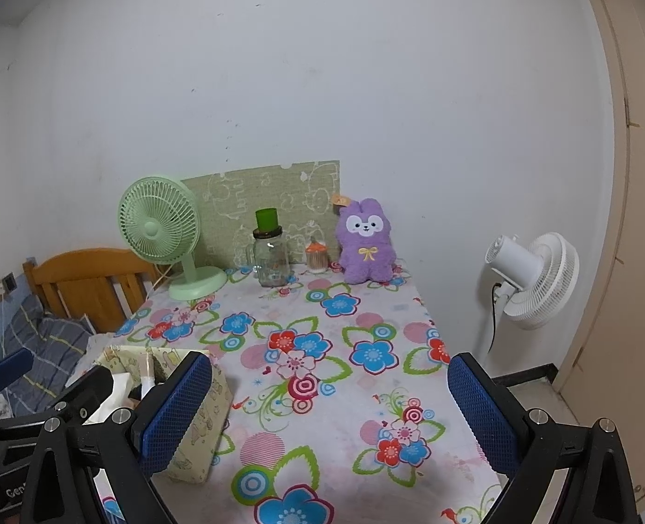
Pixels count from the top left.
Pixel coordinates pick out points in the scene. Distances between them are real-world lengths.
How far does the spot at pixel x=265, y=450 sit from the spot at pixel x=92, y=315? Answer in a sentence.
=> A string stretched from the spot at pixel x=92, y=315 to the spot at pixel x=265, y=450 would measure 1074 mm.
Of the spot at pixel x=300, y=380 and the spot at pixel x=209, y=336, which is a longer way from the camera? Answer in a sentence.
=> Comparing the spot at pixel x=300, y=380 with the spot at pixel x=209, y=336, the object at greater depth is the spot at pixel x=209, y=336.
Please report the distance between the lens and the spot at pixel x=265, y=450. Answer in a sentence.
=> The distance from the camera to the spot at pixel x=265, y=450 is 295 mm.
What's the depth to the spot at pixel x=110, y=374? Answer in a sentence.
=> The spot at pixel x=110, y=374 is at a depth of 121 mm.
what is distance of the spot at pixel x=187, y=148 to the camera
Answer in a sentence.
=> The distance between the lens and the spot at pixel x=187, y=148 is 701 mm.
Depth to the spot at pixel x=92, y=315, please. Answer in a sentence.
=> The spot at pixel x=92, y=315 is at a depth of 895 mm.
